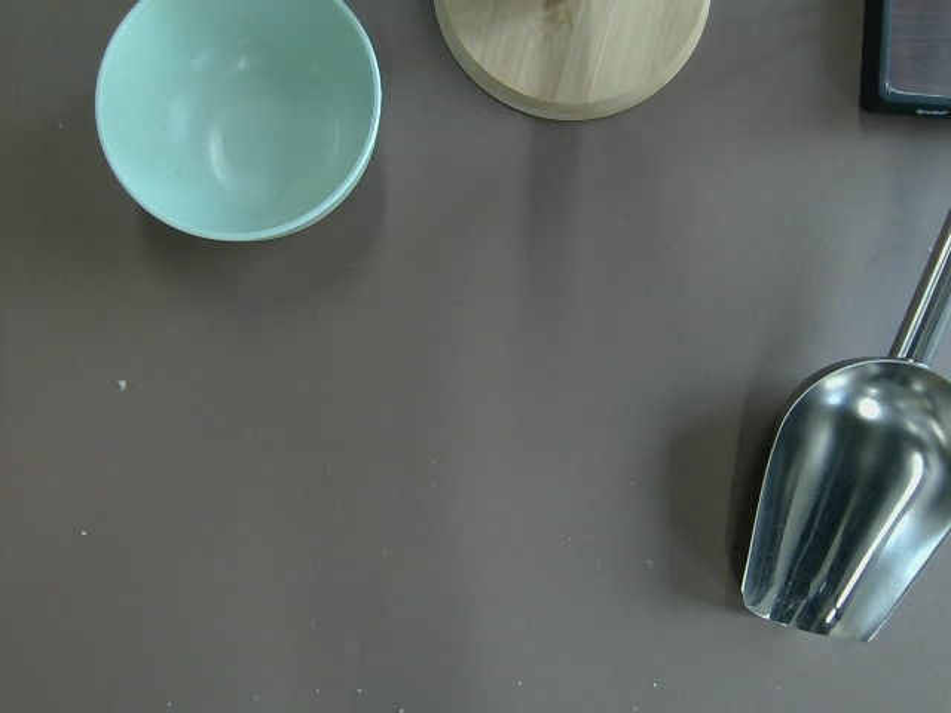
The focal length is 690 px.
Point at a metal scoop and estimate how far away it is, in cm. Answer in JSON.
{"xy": [853, 513], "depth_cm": 33.4}
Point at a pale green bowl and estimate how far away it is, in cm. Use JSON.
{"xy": [239, 104], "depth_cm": 36.6}
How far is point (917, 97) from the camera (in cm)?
36.4
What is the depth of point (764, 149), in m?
0.376
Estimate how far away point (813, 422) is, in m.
0.332
